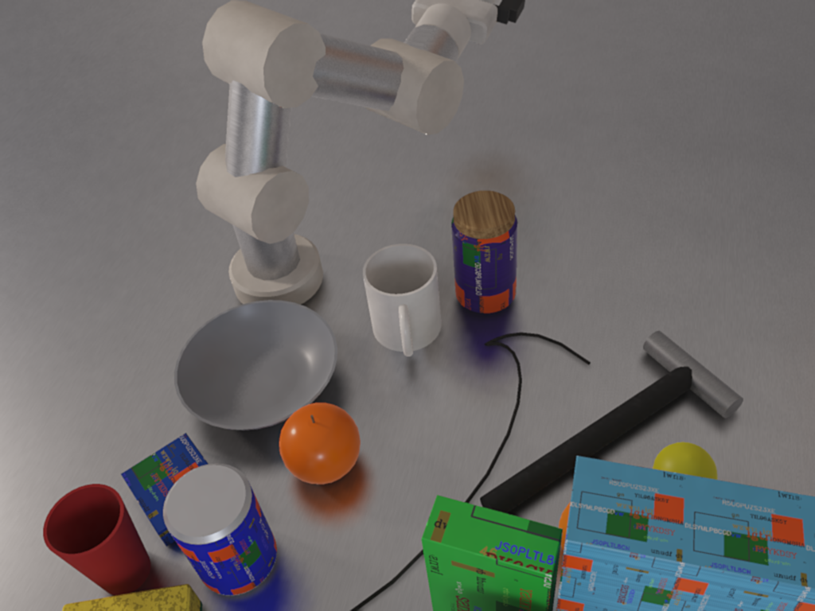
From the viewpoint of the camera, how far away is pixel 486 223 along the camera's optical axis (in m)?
0.820

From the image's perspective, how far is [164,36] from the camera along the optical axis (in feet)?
4.713

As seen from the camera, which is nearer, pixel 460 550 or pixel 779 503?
pixel 779 503

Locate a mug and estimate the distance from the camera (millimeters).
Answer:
(403, 309), 818 millimeters

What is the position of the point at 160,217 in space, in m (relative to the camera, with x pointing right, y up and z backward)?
(-0.340, 0.121, -1.083)

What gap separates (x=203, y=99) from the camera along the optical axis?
128.0cm

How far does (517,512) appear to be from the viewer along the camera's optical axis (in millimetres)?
739

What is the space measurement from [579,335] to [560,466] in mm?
185

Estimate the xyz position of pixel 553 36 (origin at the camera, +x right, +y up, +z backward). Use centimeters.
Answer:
(24.4, 44.9, -131.5)

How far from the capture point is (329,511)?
757mm

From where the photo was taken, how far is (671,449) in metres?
0.714

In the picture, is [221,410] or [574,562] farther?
[221,410]

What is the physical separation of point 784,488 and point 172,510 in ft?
1.807

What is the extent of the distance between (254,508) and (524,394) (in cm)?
31.3

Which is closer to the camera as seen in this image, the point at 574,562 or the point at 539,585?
the point at 574,562

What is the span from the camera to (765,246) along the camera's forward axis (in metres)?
0.946

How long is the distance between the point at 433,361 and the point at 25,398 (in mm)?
461

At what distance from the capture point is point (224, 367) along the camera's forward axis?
88.3 centimetres
